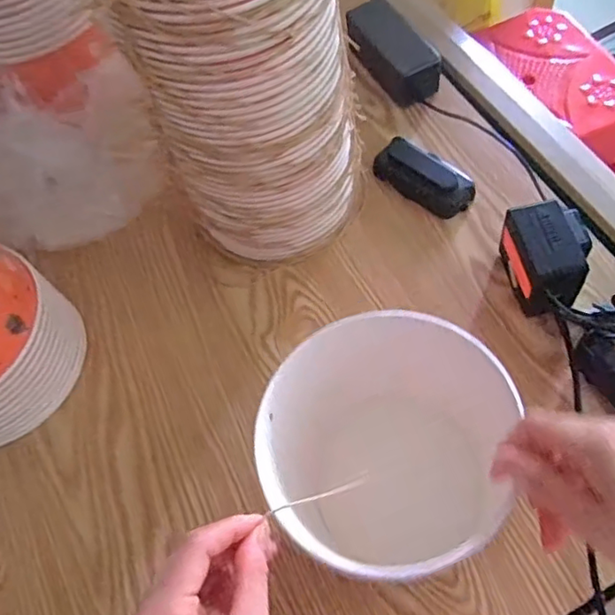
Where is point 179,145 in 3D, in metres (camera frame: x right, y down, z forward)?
(-0.100, -0.127, 0.468)

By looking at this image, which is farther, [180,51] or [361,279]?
[361,279]

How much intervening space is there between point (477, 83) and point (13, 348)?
0.549 metres

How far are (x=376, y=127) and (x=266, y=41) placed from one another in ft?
0.983

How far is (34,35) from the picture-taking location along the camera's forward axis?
560 mm

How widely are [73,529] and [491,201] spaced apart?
18.89 inches

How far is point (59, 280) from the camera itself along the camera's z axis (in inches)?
23.82

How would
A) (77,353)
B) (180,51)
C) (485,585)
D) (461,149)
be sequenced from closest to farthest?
(180,51) < (485,585) < (77,353) < (461,149)

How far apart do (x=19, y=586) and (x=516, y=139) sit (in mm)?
618

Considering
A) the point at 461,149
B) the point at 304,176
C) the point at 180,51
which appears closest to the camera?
the point at 180,51

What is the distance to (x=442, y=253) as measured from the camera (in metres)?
0.567

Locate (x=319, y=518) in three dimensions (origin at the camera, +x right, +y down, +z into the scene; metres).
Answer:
(0.010, 0.165, 0.463)

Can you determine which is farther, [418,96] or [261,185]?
[418,96]

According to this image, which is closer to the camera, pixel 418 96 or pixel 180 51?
pixel 180 51

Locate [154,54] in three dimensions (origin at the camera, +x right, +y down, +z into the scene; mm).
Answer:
(-96, -160, 378)

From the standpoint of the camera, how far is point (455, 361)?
0.476m

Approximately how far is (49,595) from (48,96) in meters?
0.442

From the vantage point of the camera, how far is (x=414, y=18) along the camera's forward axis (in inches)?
29.08

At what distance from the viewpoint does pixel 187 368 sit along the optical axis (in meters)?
0.545

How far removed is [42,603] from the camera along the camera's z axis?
18.40 inches

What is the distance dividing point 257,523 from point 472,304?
312 mm

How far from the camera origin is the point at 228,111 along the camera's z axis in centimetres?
41.4

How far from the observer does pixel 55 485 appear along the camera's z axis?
1.677 feet
